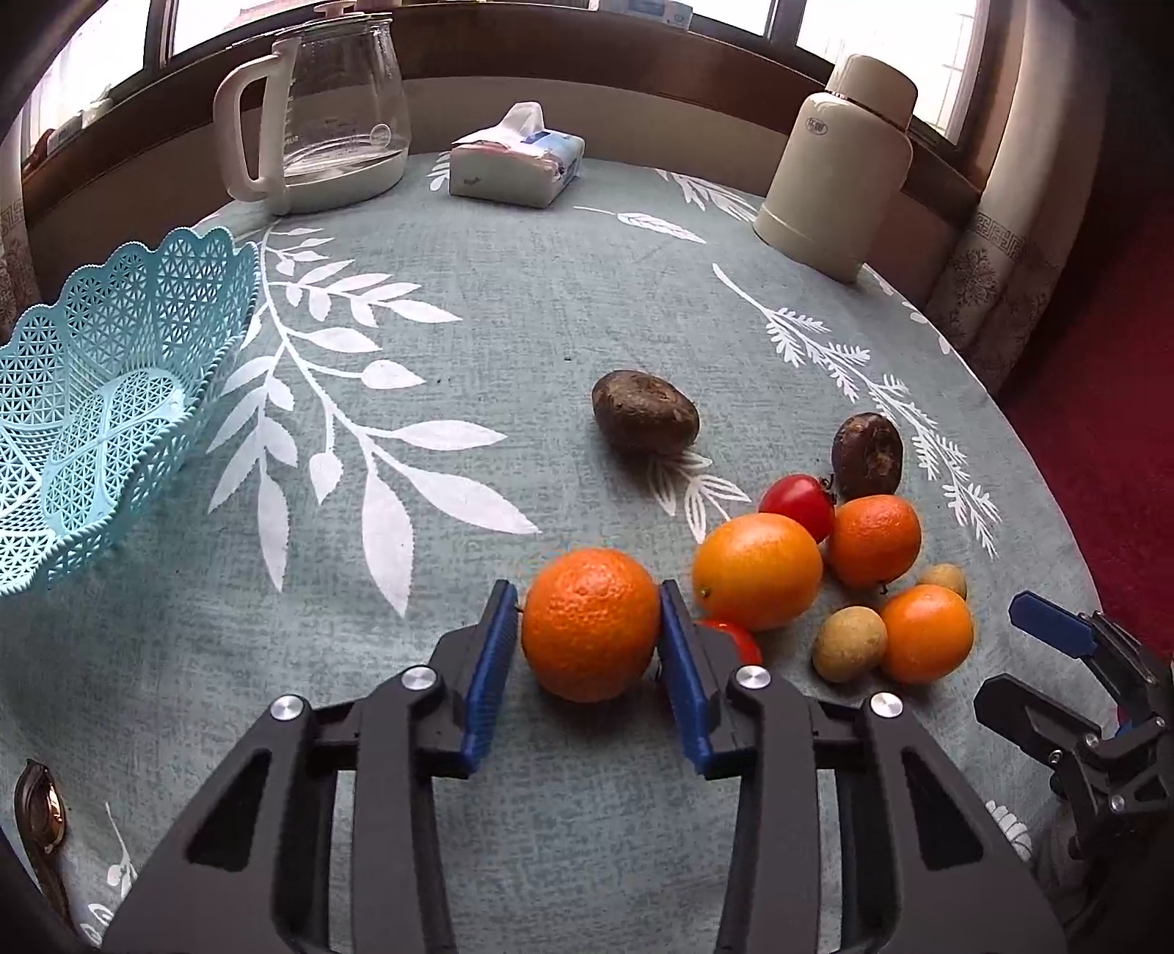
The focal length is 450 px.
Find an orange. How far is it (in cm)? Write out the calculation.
Pixel: (593, 604)
Edge pixels: (522, 625), (659, 625)
Span in the image = 659 - 522 = 137 px
Real span ≈ 3.3 cm
Depth = focal length × real span / span in the image = 450 × 3.3 / 137 = 10.8 cm
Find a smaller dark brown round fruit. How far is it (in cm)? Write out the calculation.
Pixel: (642, 412)
Edge pixels: (593, 407), (698, 417)
Span in the image = √((698 - 593)² + (417 - 407)²) = 105 px
Real span ≈ 4.0 cm
Depth = focal length × real span / span in the image = 450 × 4.0 / 105 = 17.1 cm
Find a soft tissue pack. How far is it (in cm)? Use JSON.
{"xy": [515, 160], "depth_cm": 29.4}
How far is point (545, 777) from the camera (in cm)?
9.9
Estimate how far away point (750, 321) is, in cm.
25.8
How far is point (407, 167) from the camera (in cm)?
37.3
